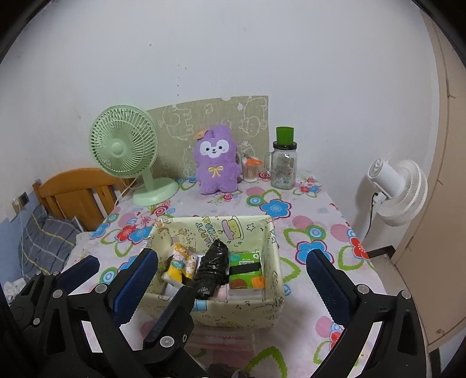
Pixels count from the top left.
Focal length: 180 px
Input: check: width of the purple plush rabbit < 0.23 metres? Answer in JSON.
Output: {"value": true}
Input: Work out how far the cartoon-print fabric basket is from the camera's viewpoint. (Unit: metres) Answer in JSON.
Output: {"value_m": 0.292}
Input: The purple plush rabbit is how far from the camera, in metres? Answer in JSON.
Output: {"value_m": 0.517}
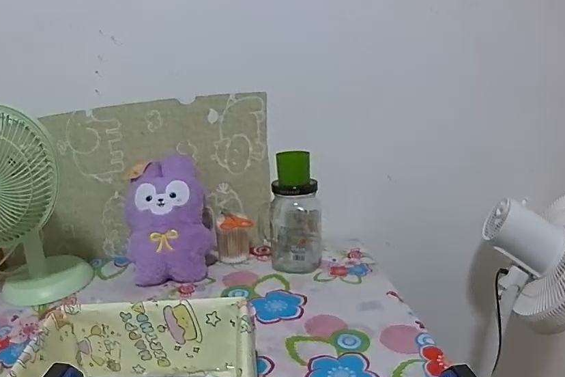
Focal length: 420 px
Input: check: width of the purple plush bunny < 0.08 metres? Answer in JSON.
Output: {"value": false}
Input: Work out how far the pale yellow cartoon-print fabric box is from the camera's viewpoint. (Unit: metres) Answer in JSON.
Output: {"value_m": 0.393}
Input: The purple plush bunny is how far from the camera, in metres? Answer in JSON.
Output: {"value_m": 0.631}
